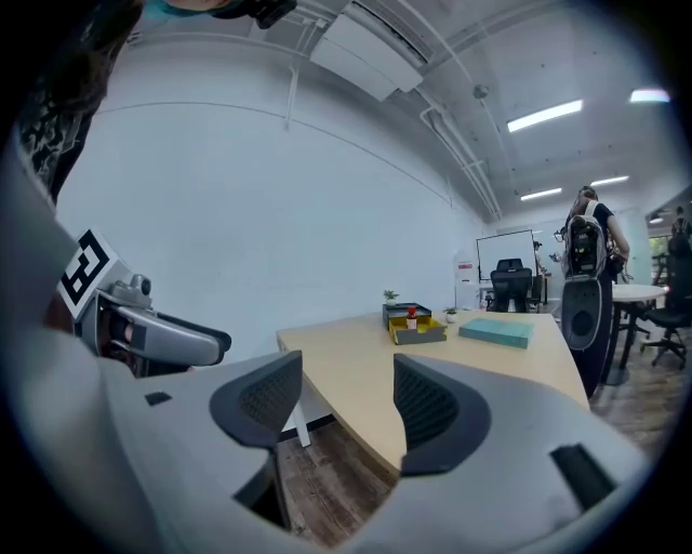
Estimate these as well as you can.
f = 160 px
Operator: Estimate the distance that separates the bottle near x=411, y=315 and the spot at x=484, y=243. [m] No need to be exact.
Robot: 3.9 m.
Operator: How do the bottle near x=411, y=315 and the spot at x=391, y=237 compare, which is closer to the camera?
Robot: The bottle near x=411, y=315.
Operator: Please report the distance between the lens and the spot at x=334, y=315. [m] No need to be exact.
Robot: 1.0 m.
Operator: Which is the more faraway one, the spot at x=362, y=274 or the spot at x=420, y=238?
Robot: The spot at x=420, y=238.
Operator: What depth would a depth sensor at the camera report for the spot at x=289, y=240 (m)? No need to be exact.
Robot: 0.9 m.
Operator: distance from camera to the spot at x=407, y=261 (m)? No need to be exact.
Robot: 1.5 m.
